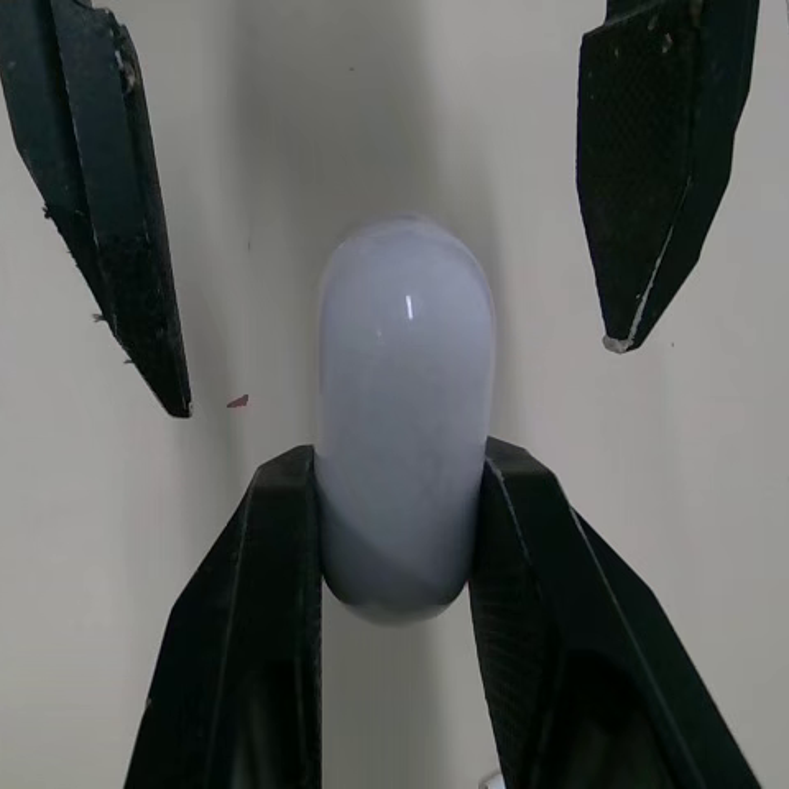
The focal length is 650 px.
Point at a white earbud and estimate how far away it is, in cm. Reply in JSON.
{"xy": [406, 341], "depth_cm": 7.2}
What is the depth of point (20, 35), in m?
0.078
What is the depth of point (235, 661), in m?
0.060
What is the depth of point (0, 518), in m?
0.166
